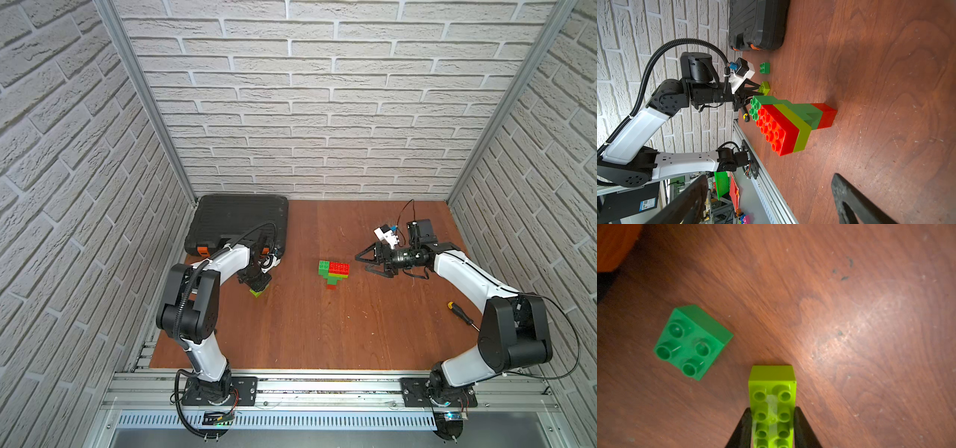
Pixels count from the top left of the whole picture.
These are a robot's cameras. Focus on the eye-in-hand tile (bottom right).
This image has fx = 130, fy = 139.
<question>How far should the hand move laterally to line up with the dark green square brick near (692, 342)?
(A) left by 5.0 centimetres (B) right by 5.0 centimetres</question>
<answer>(A) left by 5.0 centimetres</answer>
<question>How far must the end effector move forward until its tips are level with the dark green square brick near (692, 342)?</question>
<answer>0.5 centimetres</answer>
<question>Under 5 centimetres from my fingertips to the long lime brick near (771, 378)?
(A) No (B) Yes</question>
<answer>(B) Yes</answer>
